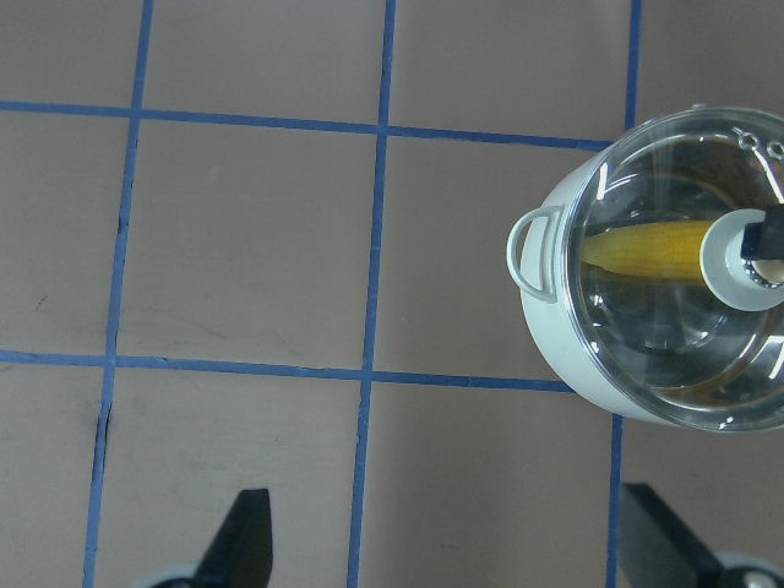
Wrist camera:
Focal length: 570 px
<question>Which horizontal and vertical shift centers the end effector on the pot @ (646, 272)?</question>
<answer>Right by 0.197 m, up by 0.044 m</answer>
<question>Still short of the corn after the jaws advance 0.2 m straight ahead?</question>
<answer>Yes</answer>
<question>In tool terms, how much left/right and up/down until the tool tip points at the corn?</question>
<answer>Right by 0.199 m, up by 0.062 m</answer>
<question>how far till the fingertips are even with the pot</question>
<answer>0.319 m</answer>
